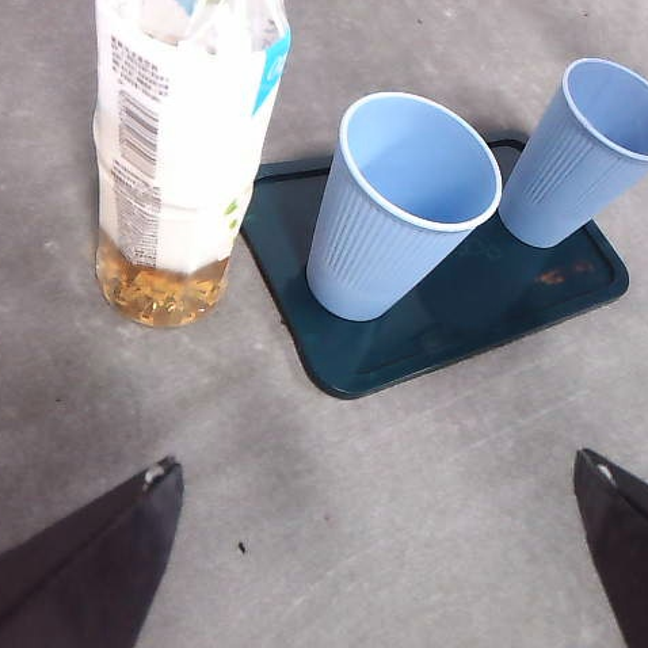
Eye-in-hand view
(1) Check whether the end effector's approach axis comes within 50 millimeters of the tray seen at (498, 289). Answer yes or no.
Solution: No
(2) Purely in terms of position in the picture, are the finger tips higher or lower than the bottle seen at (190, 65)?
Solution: Lower
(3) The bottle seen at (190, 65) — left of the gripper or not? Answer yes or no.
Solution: Yes
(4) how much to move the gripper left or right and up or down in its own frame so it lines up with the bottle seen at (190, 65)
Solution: 60 millimeters left, 79 millimeters up
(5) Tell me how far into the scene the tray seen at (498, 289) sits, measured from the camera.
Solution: 425 millimeters
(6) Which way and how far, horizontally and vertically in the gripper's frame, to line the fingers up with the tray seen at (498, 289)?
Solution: 80 millimeters right, 55 millimeters down
